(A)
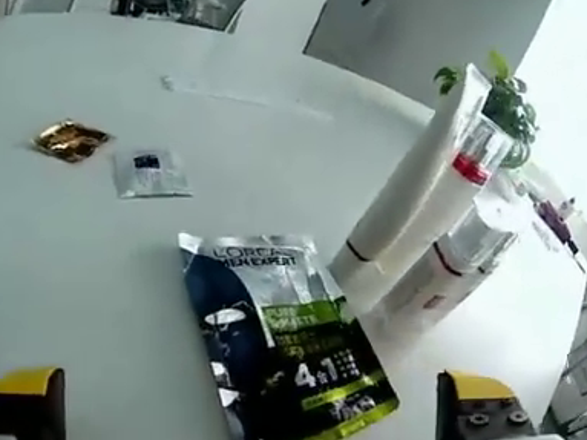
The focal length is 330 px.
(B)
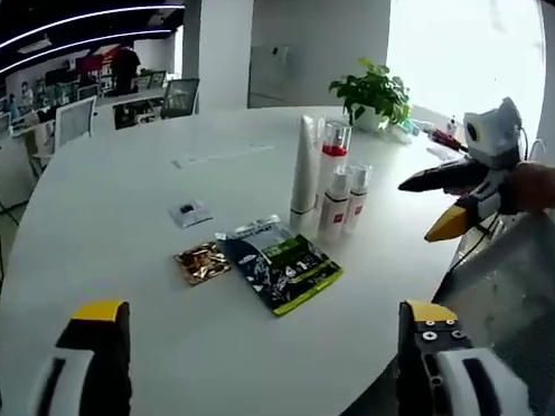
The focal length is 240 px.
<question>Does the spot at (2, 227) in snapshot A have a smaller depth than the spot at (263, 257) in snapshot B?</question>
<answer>yep</answer>
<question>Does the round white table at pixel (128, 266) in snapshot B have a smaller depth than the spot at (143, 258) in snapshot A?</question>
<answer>nope</answer>
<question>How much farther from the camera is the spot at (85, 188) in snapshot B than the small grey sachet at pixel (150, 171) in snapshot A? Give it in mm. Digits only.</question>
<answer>170</answer>
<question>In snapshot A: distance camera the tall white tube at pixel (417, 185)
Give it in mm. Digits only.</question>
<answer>196</answer>
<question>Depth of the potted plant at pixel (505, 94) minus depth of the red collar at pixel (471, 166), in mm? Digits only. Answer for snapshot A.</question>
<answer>530</answer>
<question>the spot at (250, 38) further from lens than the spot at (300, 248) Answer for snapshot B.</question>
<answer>yep</answer>
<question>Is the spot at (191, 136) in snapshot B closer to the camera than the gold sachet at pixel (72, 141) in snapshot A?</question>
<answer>nope</answer>
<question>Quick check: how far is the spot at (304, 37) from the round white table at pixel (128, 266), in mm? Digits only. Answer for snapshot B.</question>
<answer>3402</answer>
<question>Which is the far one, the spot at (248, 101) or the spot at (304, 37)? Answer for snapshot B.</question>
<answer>spot at (248, 101)</answer>
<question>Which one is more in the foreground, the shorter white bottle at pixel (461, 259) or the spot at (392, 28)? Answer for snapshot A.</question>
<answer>shorter white bottle at pixel (461, 259)</answer>
